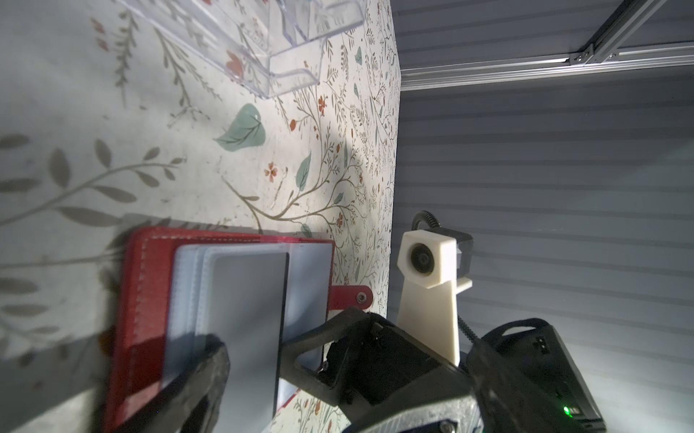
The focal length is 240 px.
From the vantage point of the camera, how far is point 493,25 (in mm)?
527

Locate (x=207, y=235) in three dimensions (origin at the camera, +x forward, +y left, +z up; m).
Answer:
(0.096, 0.055, -0.007)

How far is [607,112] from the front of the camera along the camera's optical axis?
22.48 inches

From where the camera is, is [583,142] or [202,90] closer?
[202,90]

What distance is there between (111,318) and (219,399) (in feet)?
0.149

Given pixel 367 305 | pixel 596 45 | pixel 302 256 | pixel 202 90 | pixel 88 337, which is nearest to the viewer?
pixel 88 337

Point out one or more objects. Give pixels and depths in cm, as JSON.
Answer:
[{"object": "dark credit card", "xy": [248, 299], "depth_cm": 11.3}]

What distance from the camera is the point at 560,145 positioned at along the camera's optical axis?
594 millimetres

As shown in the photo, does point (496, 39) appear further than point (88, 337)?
Yes

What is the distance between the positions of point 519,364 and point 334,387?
0.471 feet

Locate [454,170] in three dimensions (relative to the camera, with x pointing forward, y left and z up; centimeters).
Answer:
(66.3, -29.2, 11.7)

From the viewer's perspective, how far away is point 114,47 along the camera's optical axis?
0.222ft

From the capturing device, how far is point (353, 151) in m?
0.289

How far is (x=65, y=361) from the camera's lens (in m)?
0.062

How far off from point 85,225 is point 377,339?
170 millimetres

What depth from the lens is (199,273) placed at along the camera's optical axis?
89mm

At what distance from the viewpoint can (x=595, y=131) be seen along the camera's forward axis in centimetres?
57.6

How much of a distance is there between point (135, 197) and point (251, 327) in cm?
7.1
